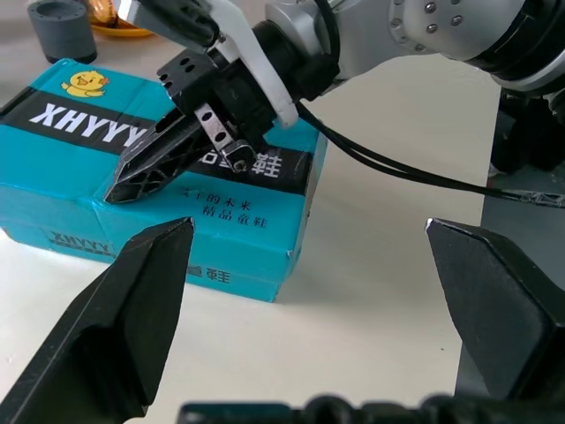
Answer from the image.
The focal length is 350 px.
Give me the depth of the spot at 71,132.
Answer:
22.1 cm.
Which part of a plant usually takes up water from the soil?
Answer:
The roots
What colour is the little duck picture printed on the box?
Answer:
The duck picture is yellow.
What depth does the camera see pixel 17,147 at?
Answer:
21.0 cm.
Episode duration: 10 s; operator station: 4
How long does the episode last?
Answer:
The episode lasts 10 seconds.
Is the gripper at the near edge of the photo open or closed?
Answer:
The gripper is open, with its two fingers wide apart.
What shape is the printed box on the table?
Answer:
The box is rectangular.
